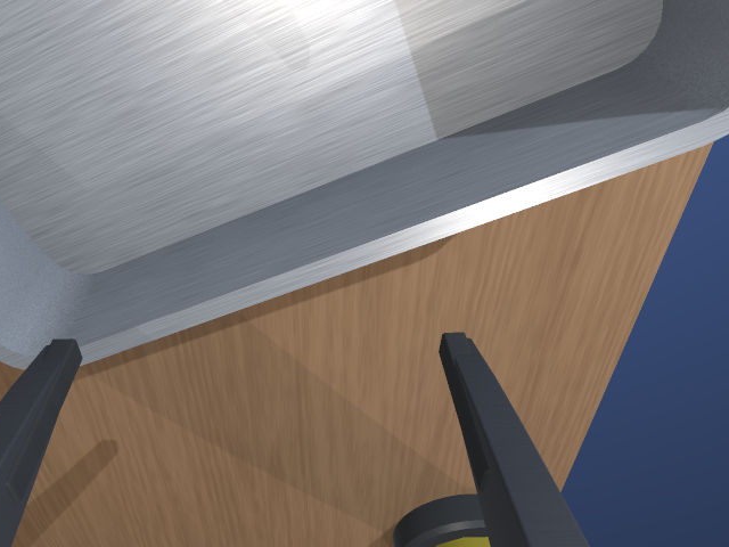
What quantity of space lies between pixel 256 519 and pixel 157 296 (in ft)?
0.703

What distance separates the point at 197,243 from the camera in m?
0.205

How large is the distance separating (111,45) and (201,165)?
0.158ft

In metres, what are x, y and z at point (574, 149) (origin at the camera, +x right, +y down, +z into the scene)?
(0.060, -0.036, 0.163)

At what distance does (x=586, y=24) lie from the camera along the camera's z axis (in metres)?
0.181

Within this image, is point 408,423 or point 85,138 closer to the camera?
point 85,138

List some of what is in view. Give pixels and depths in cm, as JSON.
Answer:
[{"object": "bin", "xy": [247, 139], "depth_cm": 19.1}]

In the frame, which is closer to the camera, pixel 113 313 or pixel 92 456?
pixel 113 313

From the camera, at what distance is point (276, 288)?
17.1 centimetres

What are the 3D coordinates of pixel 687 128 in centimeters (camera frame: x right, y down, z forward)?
(8.5, -3.9, 15.2)

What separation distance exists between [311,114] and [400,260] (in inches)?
2.93

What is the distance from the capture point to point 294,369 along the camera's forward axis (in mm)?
265

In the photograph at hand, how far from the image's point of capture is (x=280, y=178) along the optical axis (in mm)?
201

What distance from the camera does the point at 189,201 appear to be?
0.203m

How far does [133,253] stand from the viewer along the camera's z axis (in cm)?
21.4

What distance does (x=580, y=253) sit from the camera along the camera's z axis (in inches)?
9.41

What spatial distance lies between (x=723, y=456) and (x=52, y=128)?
7.621 ft
